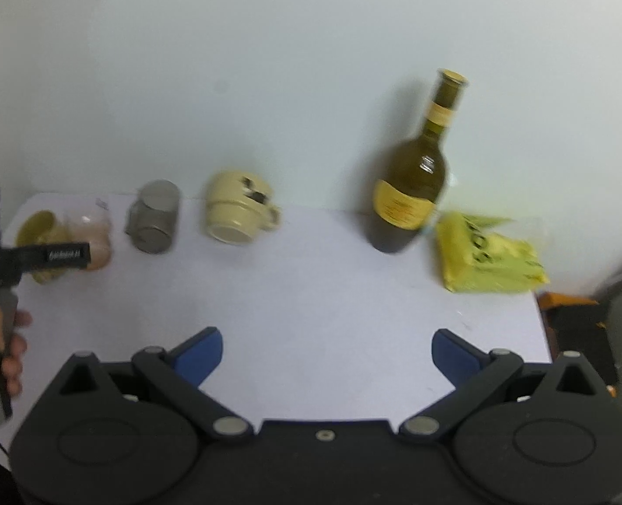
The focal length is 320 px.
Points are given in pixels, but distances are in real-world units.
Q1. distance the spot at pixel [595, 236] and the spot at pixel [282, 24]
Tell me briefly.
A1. About 74.5 centimetres, straight-line.

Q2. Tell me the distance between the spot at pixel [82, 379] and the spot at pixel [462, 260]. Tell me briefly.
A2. roughly 44.5 centimetres

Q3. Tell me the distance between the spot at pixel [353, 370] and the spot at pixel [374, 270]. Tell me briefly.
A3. It comes to 15.4 centimetres.

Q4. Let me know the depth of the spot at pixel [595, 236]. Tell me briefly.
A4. About 52.9 centimetres.

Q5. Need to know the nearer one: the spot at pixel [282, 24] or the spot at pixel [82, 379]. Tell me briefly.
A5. The closer one is the spot at pixel [82, 379].

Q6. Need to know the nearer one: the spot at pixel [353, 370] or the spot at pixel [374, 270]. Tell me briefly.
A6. The spot at pixel [353, 370] is closer to the camera.

